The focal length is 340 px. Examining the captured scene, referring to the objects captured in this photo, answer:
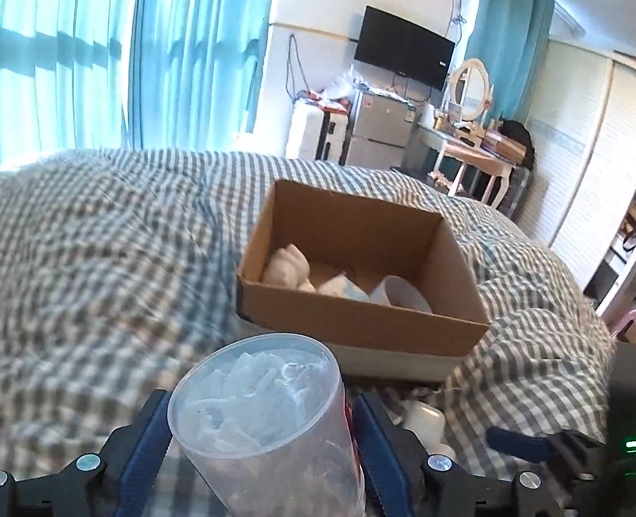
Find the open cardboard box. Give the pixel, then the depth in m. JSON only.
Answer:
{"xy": [362, 319], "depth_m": 0.255}

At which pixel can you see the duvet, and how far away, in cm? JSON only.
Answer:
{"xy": [58, 276], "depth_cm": 25.3}

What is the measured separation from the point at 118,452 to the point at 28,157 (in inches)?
35.17

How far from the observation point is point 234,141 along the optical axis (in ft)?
5.733

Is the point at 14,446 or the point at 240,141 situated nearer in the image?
the point at 14,446

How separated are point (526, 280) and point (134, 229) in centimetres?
57.3

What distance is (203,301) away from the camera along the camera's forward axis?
337 mm

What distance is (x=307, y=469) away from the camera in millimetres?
74

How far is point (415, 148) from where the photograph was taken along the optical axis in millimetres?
2374

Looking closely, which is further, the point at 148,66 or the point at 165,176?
the point at 148,66

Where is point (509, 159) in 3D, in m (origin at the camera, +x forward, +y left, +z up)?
(2.227, -1.499, 0.812)

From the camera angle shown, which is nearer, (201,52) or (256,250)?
(256,250)

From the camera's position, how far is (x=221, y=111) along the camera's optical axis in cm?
217.7

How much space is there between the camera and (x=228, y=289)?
0.366m

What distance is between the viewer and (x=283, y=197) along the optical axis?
1.300ft

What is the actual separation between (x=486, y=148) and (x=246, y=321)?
2616 millimetres

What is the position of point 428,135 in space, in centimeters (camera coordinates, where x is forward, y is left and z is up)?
(223.8, -81.6, 90.4)

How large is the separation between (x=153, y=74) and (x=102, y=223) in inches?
83.49

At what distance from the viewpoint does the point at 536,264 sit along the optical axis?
55.2cm
